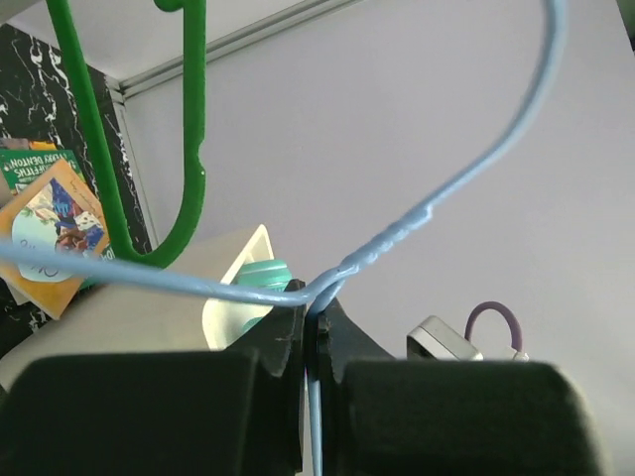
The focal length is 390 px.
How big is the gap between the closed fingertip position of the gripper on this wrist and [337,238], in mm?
663

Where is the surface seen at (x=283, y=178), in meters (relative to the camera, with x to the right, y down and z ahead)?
(-0.076, -0.135, 0.824)

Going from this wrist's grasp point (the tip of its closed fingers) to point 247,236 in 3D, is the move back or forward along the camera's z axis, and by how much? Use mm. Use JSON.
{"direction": "forward", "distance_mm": 418}

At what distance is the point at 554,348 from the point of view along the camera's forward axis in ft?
2.42

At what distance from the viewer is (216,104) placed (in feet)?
2.76

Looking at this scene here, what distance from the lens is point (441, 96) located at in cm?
74.2

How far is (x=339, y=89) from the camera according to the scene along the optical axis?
782 millimetres

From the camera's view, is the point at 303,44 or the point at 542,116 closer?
the point at 542,116

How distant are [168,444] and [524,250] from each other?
810mm

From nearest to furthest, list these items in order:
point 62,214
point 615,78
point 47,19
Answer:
point 62,214, point 47,19, point 615,78

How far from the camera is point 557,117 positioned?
70.1 cm

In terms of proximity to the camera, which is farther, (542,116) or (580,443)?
(542,116)

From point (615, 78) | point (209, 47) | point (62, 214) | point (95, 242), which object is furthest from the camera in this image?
point (209, 47)

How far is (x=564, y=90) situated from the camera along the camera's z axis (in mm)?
695

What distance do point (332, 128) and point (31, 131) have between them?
1.692 feet

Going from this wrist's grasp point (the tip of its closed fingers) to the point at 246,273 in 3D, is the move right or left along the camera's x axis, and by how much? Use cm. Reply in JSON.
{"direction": "left", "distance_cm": 9.6}

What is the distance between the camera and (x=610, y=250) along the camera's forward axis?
0.70 m

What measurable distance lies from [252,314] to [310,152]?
0.39 metres

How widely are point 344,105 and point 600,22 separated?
1.539 feet

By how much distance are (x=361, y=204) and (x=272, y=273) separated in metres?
0.33

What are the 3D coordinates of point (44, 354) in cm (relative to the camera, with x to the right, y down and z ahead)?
(-30.7, 12.6, 42.7)

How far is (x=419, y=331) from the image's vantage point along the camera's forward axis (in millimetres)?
241

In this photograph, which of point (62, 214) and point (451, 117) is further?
point (451, 117)

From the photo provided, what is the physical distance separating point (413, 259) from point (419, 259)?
0.01 metres

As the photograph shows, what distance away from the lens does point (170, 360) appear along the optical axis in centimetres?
3.4

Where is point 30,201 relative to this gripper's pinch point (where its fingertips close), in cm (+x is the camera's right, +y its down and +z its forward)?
(-36.2, -7.0, 33.3)

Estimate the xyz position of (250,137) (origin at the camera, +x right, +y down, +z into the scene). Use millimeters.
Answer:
(-147, -225, 832)
